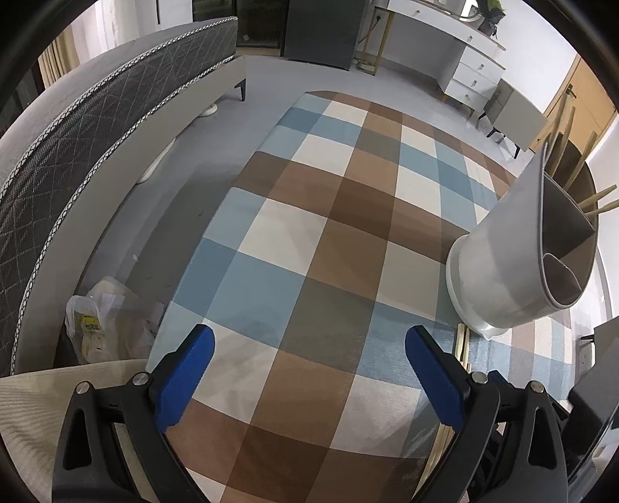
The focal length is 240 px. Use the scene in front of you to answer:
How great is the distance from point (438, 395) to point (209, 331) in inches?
4.20

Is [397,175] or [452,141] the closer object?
[397,175]

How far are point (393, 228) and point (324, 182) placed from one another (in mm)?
89

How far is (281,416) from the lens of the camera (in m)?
0.15

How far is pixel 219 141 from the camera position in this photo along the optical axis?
75.7 centimetres

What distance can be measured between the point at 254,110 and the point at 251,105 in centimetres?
5.7

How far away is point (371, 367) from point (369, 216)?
5.71 inches

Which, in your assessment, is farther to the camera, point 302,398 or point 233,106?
point 233,106

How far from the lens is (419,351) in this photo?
9.5 centimetres

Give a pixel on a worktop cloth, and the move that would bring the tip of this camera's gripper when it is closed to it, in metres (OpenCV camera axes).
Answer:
(310, 240), offset (0.001, -0.056, 0.084)

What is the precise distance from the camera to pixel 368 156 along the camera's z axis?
278 millimetres

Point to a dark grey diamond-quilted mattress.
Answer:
(77,147)

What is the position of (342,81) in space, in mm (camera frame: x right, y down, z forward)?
(203, -1116, 1136)

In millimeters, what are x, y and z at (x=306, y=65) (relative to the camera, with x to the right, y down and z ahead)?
(-18, -1341, 1204)

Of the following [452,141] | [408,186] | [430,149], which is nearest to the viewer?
[408,186]

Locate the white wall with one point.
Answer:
[542, 50]

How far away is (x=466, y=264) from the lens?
6.91 inches

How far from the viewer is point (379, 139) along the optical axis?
300 mm

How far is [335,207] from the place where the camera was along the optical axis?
23.4cm

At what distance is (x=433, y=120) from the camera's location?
1092 mm
